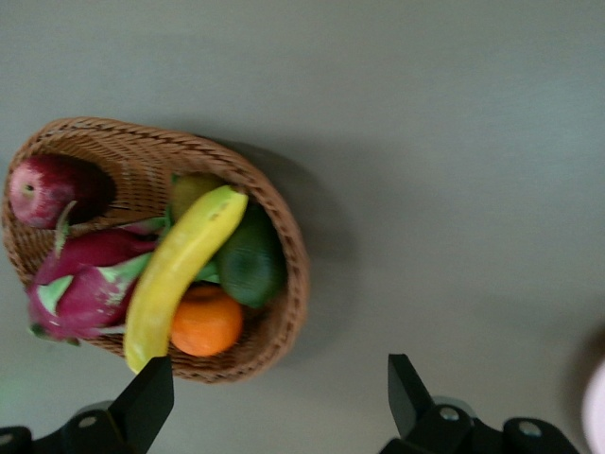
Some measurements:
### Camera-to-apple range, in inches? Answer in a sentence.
That's 13.0in.

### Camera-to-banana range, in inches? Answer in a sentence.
That's 12.2in.

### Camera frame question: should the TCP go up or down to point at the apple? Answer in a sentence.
Head up to aim at the apple.

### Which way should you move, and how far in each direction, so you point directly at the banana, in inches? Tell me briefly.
3.7in left and 0.3in up.

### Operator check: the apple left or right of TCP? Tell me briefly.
From what I can see, left.

